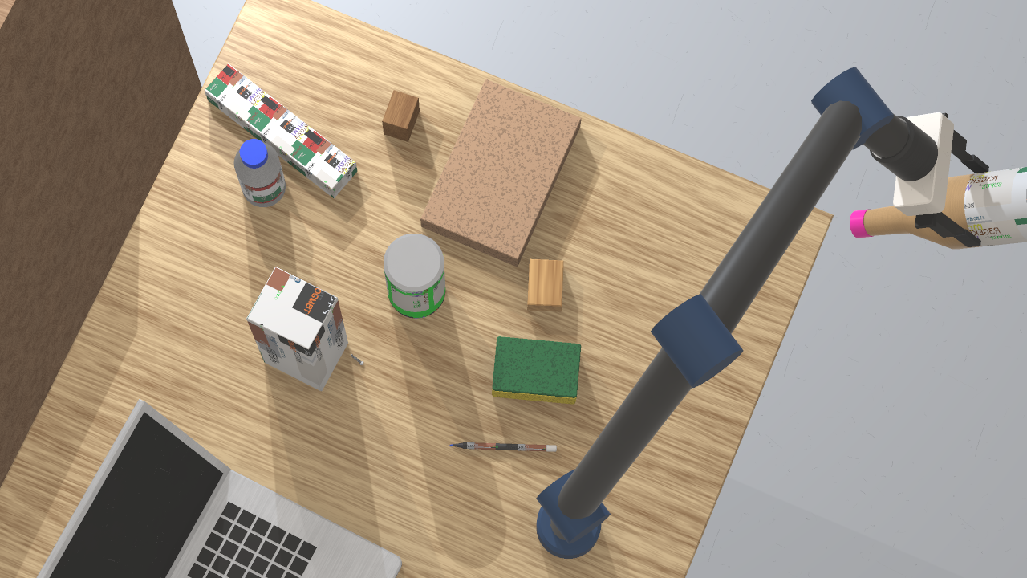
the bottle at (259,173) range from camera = 2.37 meters
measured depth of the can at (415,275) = 2.32 meters
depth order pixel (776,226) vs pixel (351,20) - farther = pixel (351,20)
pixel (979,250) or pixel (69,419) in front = pixel (69,419)
